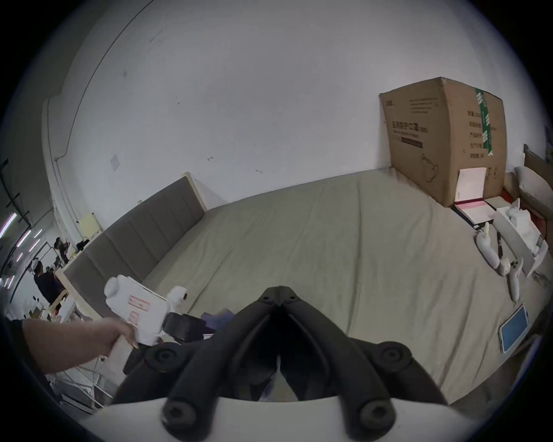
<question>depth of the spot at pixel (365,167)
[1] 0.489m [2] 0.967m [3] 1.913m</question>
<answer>2</answer>
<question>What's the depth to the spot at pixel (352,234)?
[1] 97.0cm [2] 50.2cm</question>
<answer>2</answer>
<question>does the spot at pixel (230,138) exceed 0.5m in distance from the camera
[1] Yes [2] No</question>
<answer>1</answer>
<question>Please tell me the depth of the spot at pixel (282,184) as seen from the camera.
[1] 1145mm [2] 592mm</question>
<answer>1</answer>
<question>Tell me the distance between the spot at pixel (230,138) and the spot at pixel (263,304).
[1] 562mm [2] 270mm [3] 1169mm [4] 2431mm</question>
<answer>3</answer>
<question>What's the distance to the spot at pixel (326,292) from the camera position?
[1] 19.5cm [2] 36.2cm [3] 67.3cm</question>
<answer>2</answer>
